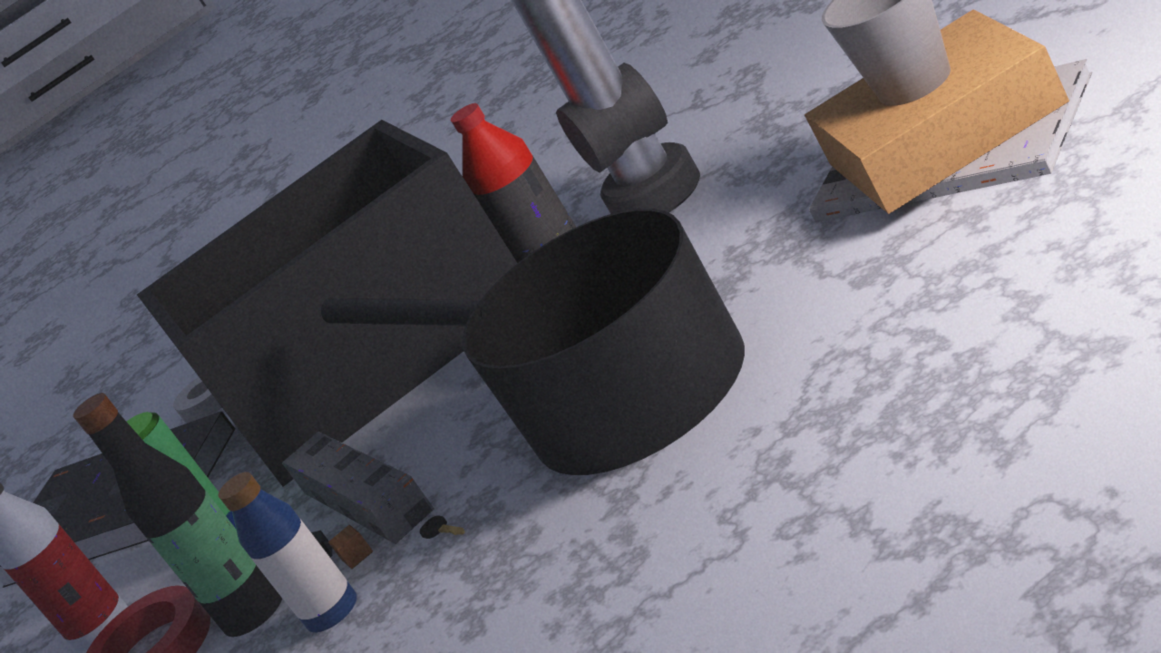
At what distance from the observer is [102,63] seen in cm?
343.1

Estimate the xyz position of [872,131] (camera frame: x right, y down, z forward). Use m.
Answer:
(0.240, -0.161, 1.503)

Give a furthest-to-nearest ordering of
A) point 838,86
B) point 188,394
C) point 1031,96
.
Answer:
point 188,394, point 838,86, point 1031,96

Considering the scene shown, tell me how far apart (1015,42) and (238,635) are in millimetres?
807

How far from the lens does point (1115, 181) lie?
1390mm

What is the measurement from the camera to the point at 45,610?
160.5 cm

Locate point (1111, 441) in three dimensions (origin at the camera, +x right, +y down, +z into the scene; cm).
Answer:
(33.5, 7.2, 114.9)

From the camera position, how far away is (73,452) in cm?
202.2

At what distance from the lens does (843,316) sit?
4.701ft

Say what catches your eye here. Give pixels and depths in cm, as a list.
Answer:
- key [438,527]: 147.8 cm
- pot [609,373]: 137.2 cm

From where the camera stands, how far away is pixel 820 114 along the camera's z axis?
1.578 metres

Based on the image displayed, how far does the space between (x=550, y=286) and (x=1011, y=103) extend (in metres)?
0.409

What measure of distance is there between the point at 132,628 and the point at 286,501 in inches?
6.98

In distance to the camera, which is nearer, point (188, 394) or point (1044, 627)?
point (1044, 627)

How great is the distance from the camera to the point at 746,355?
1459 mm

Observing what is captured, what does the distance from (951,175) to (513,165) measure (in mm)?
426

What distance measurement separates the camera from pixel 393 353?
1.699m

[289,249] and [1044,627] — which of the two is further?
[289,249]
